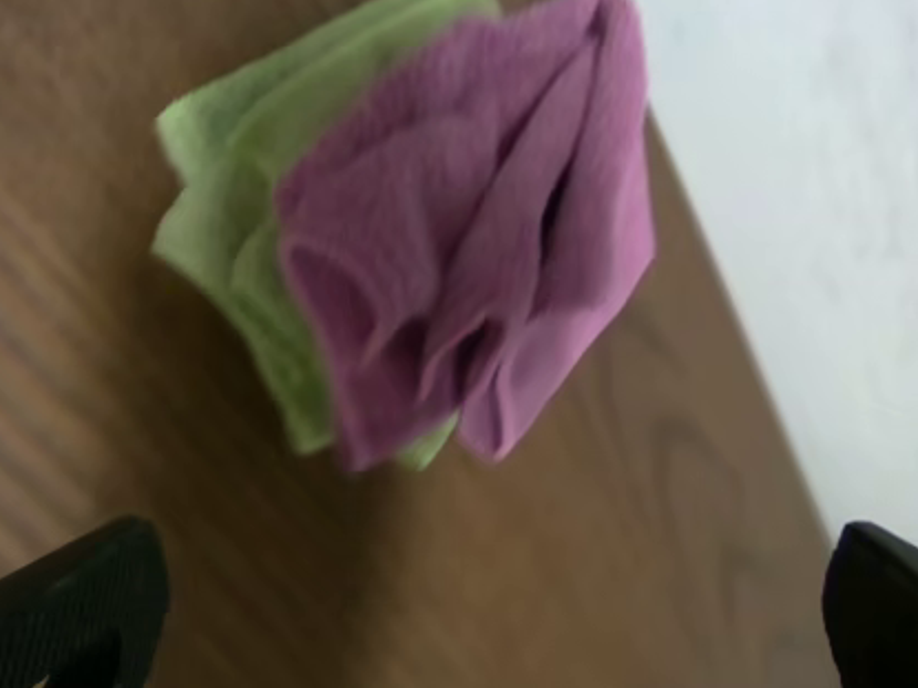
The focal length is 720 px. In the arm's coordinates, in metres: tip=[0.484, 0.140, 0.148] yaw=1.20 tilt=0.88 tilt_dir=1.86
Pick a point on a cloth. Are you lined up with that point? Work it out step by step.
Cloth: at (467, 204)
Where the gripper would land if lowered straight down: (111, 431)
Offset right in the picture ≈ 0.064 m
Offset up in the picture ≈ 0.065 m
Picture right, in the arm's axes = (cos(yaw), sin(yaw)) = (cos(1.20), sin(1.20)) = (0.362, 0.932)
Picture up, in the arm's axes = (-sin(yaw), cos(yaw)) = (-0.932, 0.362)
Move = offset right · picture right + offset up · picture up = 0.064 · (0.362, 0.932) + 0.065 · (-0.932, 0.362) = (-0.037, 0.083) m
Target = tip + move = (0.484, 0.140) + (-0.037, 0.083) = (0.447, 0.223) m
Length of the move = √((-0.037)² + 0.083²) = 0.091 m
Lined up (within 0.02 m)? 0.091 ≥ 0.02, so no
